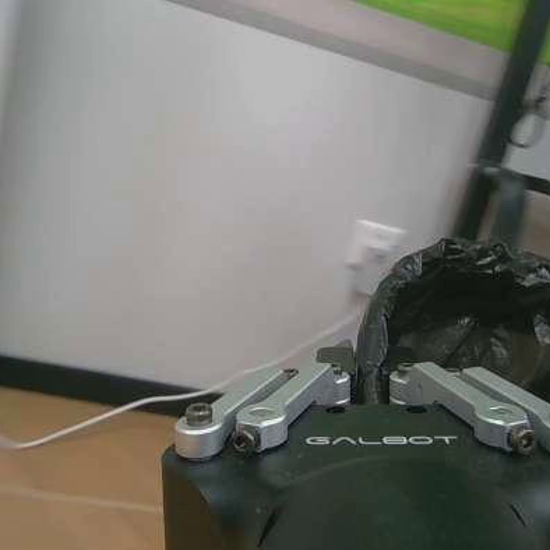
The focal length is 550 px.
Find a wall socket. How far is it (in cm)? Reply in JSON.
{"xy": [376, 247], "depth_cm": 95.8}
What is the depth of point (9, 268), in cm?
89.5
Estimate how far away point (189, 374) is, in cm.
98.4
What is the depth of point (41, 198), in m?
0.88
